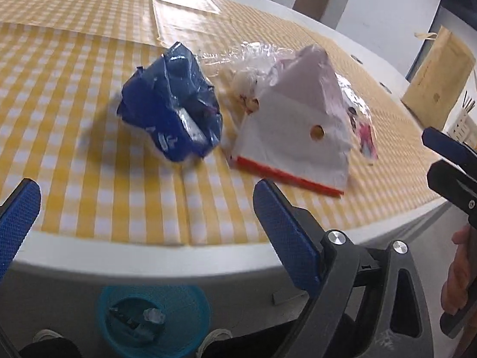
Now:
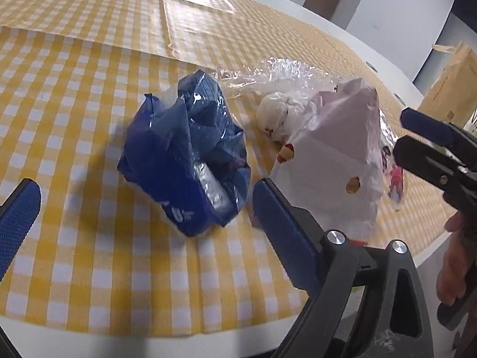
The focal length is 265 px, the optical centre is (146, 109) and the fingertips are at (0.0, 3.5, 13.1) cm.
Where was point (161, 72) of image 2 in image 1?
[151, 57]
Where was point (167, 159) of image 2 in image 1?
[152, 95]
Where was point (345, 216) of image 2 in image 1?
[314, 163]
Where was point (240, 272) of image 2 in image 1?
[220, 199]
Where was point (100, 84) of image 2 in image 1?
[101, 65]
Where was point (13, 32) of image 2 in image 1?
[26, 28]
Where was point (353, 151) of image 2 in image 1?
[312, 103]
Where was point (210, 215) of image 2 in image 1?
[190, 146]
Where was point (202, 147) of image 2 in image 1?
[179, 94]
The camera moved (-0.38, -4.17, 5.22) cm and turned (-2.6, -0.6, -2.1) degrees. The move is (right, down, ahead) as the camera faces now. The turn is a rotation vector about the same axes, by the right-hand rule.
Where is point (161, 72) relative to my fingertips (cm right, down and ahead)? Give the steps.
Match in image 1: (151, 57)
Lens distortion: small
Without the rotation = (151, 57) rotated by (2.6, 0.6, 2.1) degrees = (156, 45)
Parallax in y = 45 - 72 = -27 px
Pixels from centre = 45 - 109 = -64 px
Depth = (focal length * move down - pixels from centre * move ahead) / parallax = (265 * (-4.17) - (-64) * 5.22) / (-27) = (-1105.05 - (-334.08)) / (-27) = -770.97 / (-27) = 28.6 cm
Right of the camera = (x - centre x) * depth / focal length = (161 - 146) * 28.6 / 265 = 1.6 cm
Down from the camera = (y - centre y) * depth / focal length = (72 - 109) * 28.6 / 265 = -4.0 cm
Offset = (right, down, depth) - fingertips = (1.6, -4.0, 28.6) - (0.0, 3.5, 13.1) = (1.6, -7.5, 15.5) cm
Is that point where the fingertips would close? no
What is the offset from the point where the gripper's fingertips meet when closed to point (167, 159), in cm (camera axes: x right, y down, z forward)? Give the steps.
Match in image 1: (152, 95)
Lens distortion: small
Without the rotation = (152, 95) rotated by (2.6, 0.6, 2.1) degrees = (156, 83)
Parallax in y = 83 - 159 = -76 px
Pixels from centre = 83 - 109 = -26 px
Depth = (focal length * move down - pixels from centre * move ahead) / parallax = (265 * (-4.17) - (-26) * 5.22) / (-76) = (-1105.05 - (-135.72)) / (-76) = -969.33 / (-76) = 12.8 cm
Right of the camera = (x - centre x) * depth / focal length = (167 - 146) * 12.8 / 265 = 1.0 cm
Down from the camera = (y - centre y) * depth / focal length = (159 - 109) * 12.8 / 265 = 2.4 cm
Offset = (right, down, depth) - fingertips = (1.0, 2.4, 12.8) - (0.0, 3.5, 13.1) = (1.0, -1.1, -0.3) cm
Is that point where the fingertips would close? maybe
